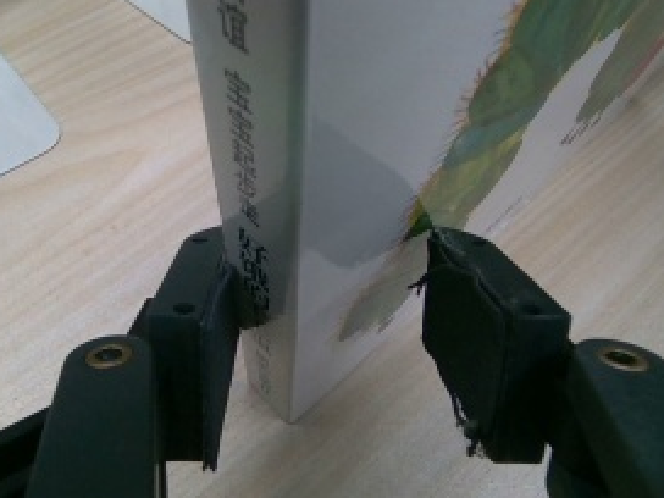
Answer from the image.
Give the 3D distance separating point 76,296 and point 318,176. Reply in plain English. Around 11.3 centimeters, point to point.
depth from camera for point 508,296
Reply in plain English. Approximately 7.8 centimeters.
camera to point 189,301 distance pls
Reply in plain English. The depth is 7.4 centimeters.
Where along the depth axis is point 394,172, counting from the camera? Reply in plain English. 7.3 centimeters, roughly.
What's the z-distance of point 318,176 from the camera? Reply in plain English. The depth is 5.9 centimeters.
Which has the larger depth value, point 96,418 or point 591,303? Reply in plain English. Point 591,303 sits farther back.
